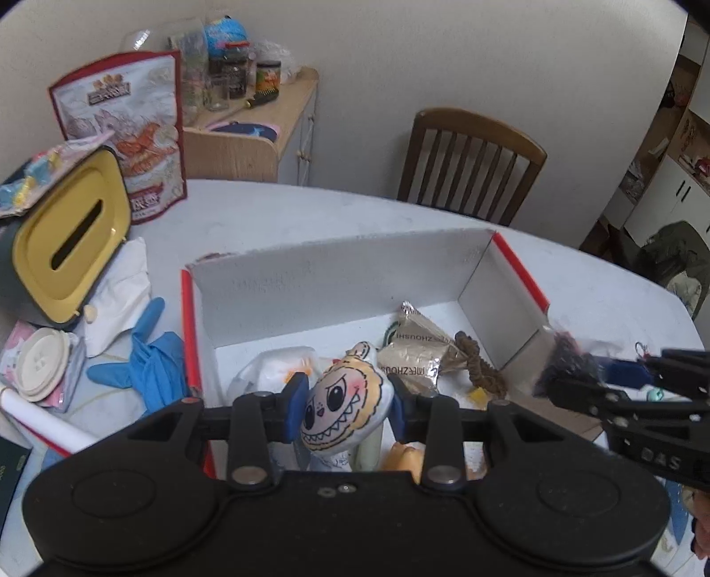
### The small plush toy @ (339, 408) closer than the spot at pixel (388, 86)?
Yes.

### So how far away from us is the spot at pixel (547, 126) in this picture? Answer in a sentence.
Seen from the camera, the spot at pixel (547, 126) lies at a depth of 90 cm.

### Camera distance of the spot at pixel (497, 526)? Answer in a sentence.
In this image, the depth of the spot at pixel (497, 526) is roughly 4 cm.

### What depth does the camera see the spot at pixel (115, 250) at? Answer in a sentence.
Measured from the camera, the spot at pixel (115, 250) is 34 cm away.

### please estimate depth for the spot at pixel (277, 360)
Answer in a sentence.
The distance from the camera to the spot at pixel (277, 360) is 21 cm.

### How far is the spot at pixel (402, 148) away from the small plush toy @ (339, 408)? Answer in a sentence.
The direct distance between the spot at pixel (402, 148) and the small plush toy @ (339, 408) works out to 111 cm.

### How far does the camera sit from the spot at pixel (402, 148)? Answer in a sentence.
The distance between the lens and the spot at pixel (402, 148) is 105 cm.

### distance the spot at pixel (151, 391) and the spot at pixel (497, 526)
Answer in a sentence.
The actual distance between the spot at pixel (151, 391) and the spot at pixel (497, 526) is close to 27 cm.

